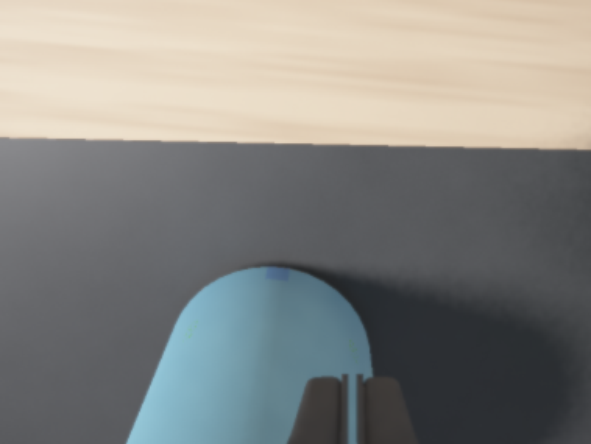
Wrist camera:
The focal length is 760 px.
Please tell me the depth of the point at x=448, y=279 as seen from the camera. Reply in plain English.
Maybe 0.249 metres.
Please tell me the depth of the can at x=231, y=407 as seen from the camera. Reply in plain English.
Maybe 0.171 metres.
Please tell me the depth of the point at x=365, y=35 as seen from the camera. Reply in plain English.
Maybe 0.225 metres.
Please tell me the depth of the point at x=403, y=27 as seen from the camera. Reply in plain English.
Maybe 0.224 metres.
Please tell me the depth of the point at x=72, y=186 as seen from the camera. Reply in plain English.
Maybe 0.243 metres.
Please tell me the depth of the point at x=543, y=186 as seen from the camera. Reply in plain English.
Maybe 0.237 metres.
